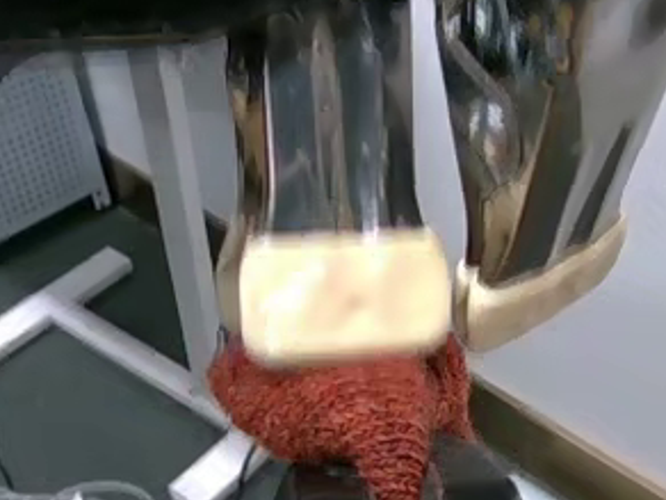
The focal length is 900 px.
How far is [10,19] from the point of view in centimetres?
8.1

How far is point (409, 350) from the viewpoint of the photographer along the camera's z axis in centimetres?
9.8

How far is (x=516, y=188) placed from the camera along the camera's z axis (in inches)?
3.84

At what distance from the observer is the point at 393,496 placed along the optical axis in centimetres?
8.1

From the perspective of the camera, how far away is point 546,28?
88 millimetres

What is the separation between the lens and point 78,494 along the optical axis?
3.487ft

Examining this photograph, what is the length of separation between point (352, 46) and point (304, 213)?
18 mm

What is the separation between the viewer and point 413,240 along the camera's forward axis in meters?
0.10

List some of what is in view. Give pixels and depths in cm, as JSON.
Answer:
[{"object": "rust-red sock", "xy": [338, 405], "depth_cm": 8.7}]

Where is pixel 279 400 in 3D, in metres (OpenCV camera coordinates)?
(-0.006, 0.016, 0.092)

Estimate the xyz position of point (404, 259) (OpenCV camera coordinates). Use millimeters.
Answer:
(8, 1, 98)

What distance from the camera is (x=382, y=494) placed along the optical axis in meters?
0.08
